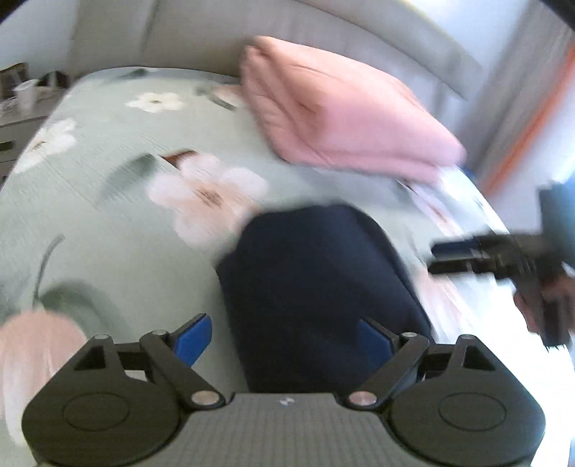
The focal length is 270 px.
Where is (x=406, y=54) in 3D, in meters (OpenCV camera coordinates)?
(0.485, -0.811, 0.772)

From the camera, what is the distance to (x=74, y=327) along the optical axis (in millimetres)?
201

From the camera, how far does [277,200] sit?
43.4cm

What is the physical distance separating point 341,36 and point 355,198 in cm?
63.9

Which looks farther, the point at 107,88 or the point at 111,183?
the point at 107,88

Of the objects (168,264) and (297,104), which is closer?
(168,264)

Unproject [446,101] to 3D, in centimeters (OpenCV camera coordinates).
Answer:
(82.1, -78.9, 102.4)

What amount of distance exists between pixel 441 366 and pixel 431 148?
69.6cm

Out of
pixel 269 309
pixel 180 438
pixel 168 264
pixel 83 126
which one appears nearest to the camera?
pixel 180 438

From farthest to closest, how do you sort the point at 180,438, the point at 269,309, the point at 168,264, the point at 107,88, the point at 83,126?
1. the point at 107,88
2. the point at 83,126
3. the point at 168,264
4. the point at 269,309
5. the point at 180,438

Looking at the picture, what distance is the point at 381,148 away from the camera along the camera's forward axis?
0.544 m

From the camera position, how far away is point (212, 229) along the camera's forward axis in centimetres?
34.5

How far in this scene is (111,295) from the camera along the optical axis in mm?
239

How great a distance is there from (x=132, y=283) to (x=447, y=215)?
0.786m

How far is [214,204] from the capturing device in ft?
1.227

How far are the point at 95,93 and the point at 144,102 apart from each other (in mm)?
159

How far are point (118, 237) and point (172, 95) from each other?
0.457m

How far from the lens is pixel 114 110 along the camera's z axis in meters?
0.429

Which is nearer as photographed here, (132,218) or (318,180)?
(132,218)

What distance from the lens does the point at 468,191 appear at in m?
0.951

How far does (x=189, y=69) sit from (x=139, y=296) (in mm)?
736

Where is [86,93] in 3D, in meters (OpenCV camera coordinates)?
(-0.496, -0.402, 0.432)

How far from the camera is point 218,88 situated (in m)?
0.630
